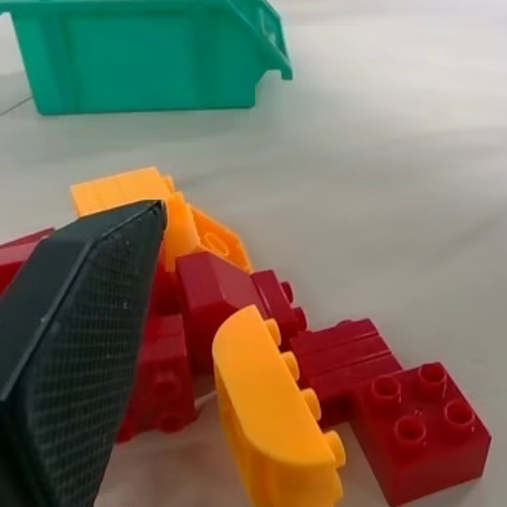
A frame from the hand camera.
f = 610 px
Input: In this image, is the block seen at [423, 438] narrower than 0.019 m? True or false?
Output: False
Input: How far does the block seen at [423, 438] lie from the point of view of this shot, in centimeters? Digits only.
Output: 16.4
